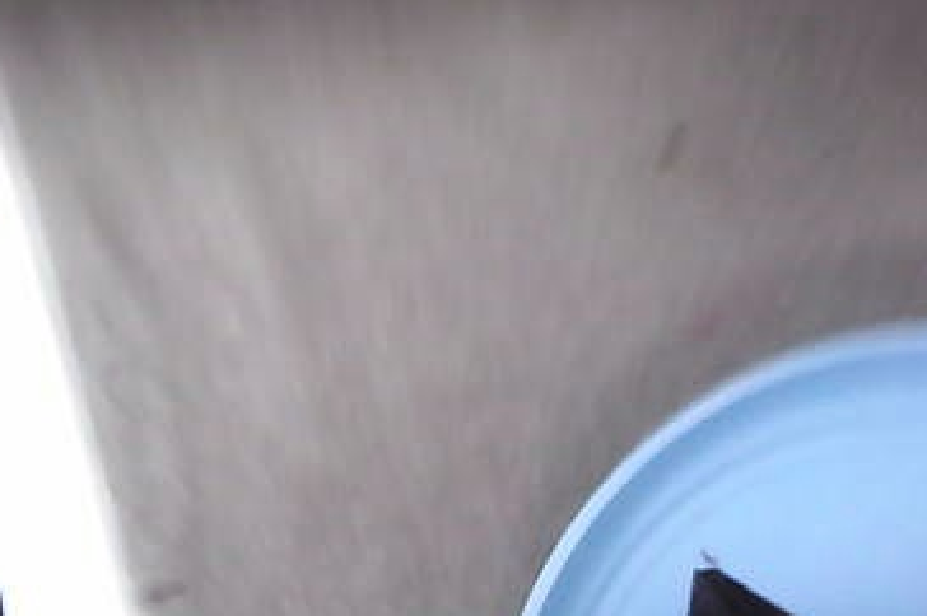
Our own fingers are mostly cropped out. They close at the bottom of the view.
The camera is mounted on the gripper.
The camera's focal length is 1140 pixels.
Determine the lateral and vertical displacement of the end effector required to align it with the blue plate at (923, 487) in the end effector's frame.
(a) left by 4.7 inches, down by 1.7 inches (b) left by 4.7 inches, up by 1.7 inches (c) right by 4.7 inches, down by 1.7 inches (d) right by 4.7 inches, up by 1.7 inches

(c)

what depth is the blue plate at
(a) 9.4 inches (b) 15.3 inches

(a)

